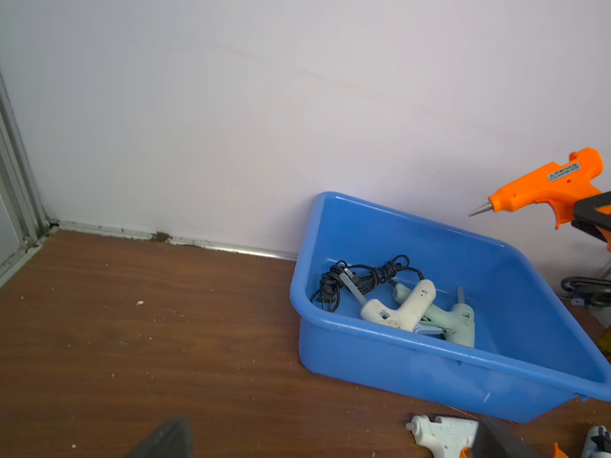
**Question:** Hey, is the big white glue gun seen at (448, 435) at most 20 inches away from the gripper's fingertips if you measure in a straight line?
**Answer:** Yes.

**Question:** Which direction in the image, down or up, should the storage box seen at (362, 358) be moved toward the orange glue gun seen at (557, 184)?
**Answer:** Up.

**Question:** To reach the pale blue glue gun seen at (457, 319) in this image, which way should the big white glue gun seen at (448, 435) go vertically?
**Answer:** Up.

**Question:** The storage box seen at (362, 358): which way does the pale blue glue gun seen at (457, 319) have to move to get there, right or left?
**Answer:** Left.

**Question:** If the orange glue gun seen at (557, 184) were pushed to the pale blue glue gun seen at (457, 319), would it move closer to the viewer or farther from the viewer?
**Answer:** Farther.

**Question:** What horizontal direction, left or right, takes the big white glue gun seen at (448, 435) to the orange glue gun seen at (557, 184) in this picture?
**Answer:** Right.

